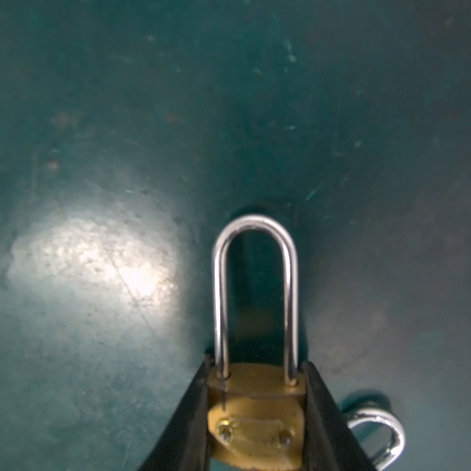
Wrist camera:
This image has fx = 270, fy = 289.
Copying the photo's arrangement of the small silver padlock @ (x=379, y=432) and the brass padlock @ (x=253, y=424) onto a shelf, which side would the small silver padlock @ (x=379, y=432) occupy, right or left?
right

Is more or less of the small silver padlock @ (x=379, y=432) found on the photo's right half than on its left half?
more

